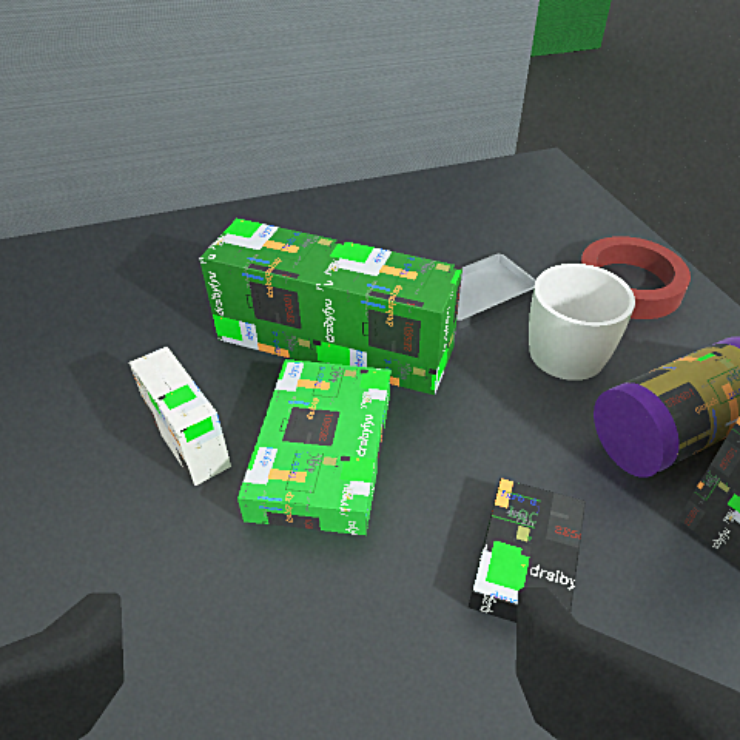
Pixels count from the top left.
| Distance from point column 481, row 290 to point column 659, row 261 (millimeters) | 188 |
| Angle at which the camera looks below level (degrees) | 45 |
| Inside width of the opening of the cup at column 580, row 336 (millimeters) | 74 |
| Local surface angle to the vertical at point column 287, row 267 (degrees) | 89 |
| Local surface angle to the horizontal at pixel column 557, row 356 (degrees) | 82 |
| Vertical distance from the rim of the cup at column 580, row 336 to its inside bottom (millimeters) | 65 |
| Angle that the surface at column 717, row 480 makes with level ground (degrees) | 90 |
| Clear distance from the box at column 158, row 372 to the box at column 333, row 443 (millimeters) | 22 |
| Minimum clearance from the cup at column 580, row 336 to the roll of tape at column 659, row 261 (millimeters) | 40 |
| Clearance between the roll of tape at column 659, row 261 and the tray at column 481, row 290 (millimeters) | 44 |
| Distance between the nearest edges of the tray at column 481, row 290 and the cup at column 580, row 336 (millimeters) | 41 |
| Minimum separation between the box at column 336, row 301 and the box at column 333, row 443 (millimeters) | 11 |
